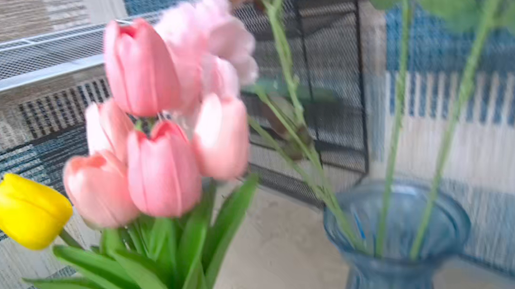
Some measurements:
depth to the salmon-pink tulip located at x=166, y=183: 16 cm
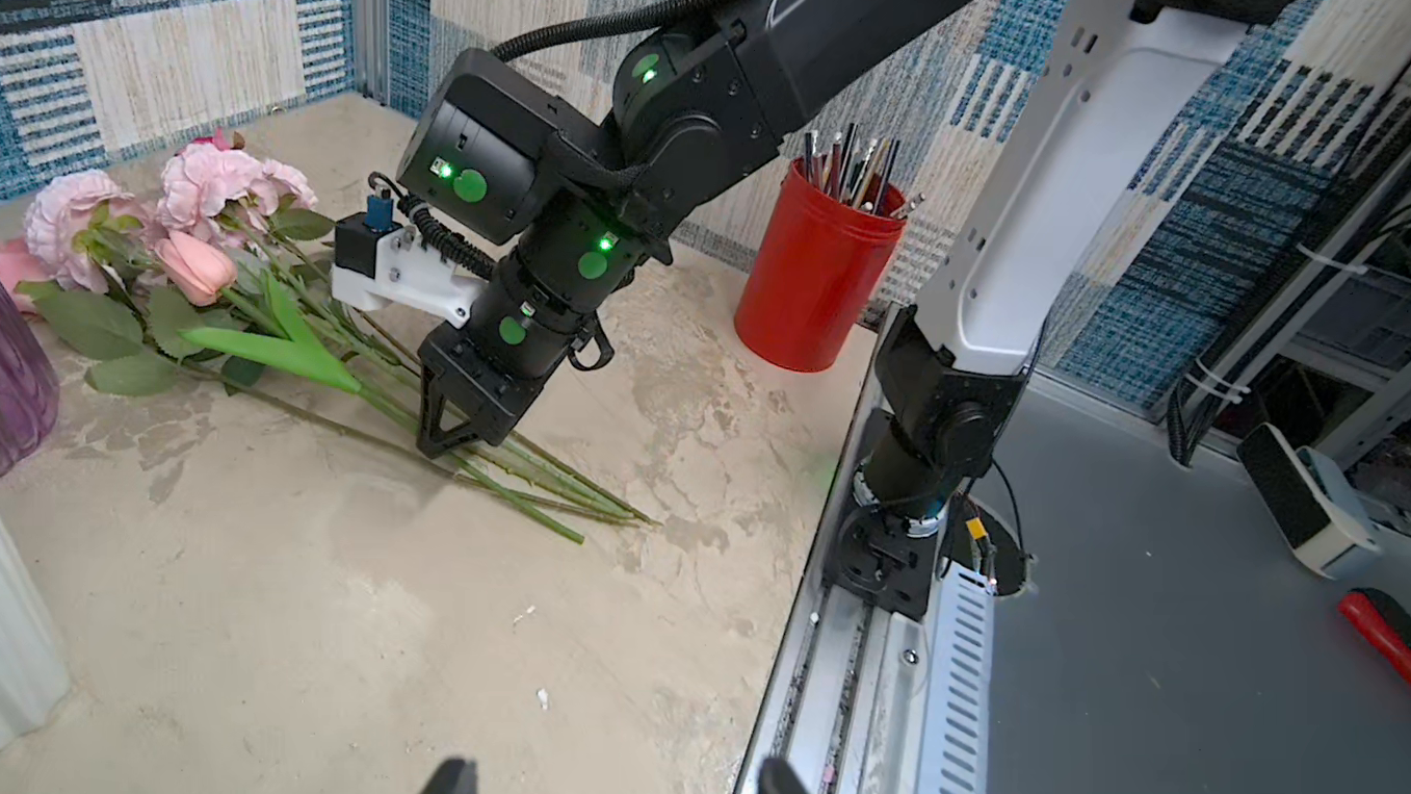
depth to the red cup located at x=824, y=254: 59 cm
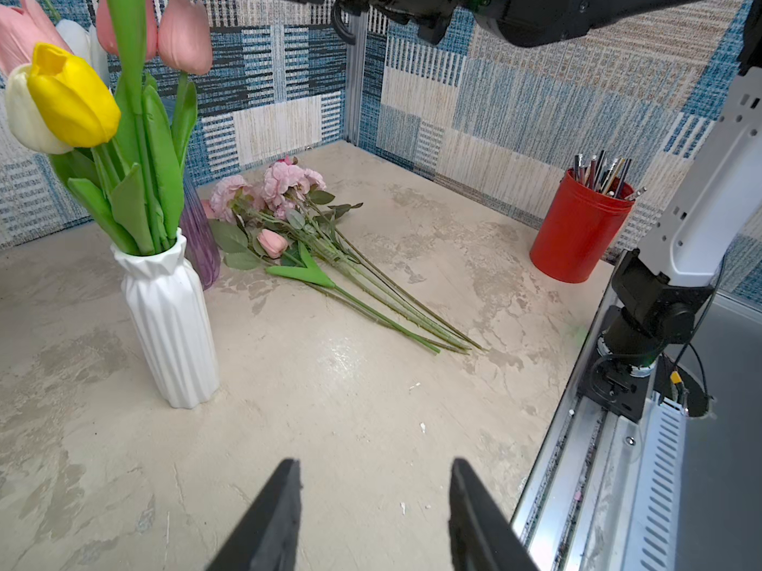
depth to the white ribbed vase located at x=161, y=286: 29 cm
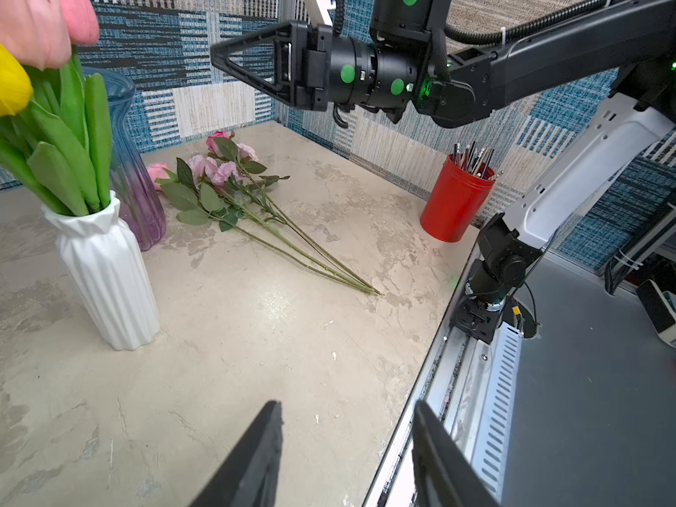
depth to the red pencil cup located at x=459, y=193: 60 cm
